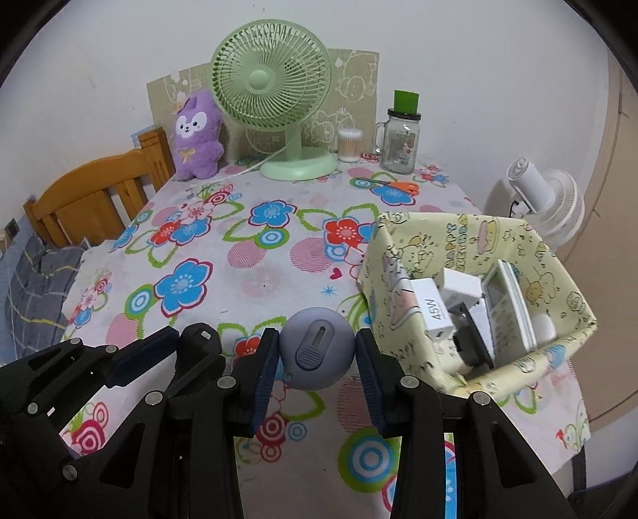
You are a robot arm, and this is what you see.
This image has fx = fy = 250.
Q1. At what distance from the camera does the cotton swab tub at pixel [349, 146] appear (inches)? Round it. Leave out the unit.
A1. 20

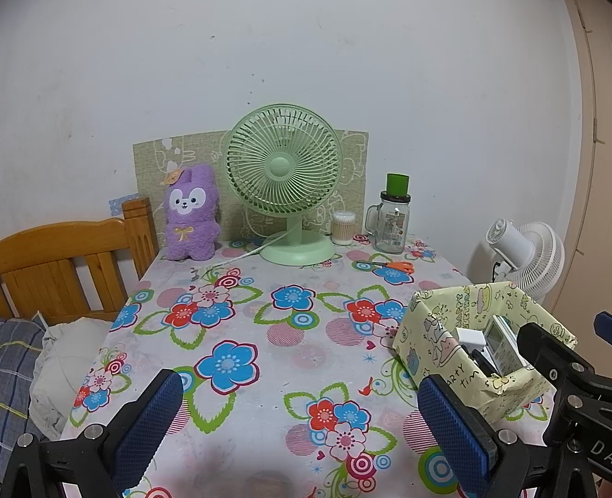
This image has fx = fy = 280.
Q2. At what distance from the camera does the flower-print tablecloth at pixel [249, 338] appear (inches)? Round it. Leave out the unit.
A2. 15

